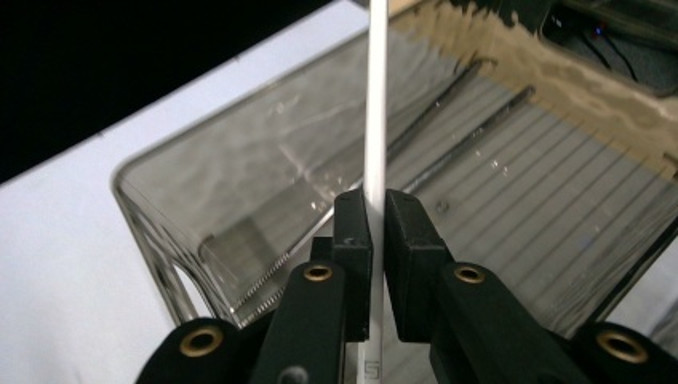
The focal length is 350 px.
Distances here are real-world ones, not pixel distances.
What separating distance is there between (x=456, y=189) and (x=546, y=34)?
0.408ft

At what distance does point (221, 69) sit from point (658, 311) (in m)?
0.33

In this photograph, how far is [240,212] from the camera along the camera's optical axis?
0.21 meters

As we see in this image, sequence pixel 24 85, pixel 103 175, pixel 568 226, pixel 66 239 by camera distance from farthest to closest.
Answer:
pixel 24 85
pixel 103 175
pixel 66 239
pixel 568 226

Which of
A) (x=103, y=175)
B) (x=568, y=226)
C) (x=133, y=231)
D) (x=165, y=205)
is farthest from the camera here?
(x=103, y=175)

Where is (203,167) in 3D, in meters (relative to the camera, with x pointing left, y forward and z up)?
(0.066, 0.171, 0.012)

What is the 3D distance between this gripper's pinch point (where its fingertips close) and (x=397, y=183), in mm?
107

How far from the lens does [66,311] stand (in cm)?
19.5

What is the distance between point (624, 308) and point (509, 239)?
0.06 m

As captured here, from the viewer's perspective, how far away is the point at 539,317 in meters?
0.17

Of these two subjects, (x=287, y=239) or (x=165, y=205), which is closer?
(x=165, y=205)

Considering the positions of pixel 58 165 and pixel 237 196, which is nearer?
pixel 237 196

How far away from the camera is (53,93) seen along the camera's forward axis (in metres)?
0.28

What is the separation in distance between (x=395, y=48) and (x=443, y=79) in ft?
0.22

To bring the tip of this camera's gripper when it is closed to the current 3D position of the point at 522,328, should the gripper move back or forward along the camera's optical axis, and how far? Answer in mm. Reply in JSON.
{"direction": "back", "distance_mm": 60}

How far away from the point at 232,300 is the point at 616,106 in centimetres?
25.9

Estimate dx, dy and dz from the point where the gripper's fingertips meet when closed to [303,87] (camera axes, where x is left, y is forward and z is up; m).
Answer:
(0.027, 0.065, 0.060)

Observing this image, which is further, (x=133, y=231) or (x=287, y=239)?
(x=287, y=239)

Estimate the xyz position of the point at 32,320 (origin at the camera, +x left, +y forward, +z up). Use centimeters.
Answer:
(17.1, 19.3, -7.2)

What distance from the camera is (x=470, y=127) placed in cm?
23.3

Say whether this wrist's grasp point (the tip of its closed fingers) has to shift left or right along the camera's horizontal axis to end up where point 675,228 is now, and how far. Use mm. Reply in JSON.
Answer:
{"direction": "right", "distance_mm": 98}

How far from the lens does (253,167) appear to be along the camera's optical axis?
193 millimetres

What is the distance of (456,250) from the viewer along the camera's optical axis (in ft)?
0.62

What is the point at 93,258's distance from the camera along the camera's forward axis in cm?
21.1

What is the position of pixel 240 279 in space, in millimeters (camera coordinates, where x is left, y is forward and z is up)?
(55, 193, -49)

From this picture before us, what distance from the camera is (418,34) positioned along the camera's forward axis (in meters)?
0.21

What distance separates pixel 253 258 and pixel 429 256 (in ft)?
0.48
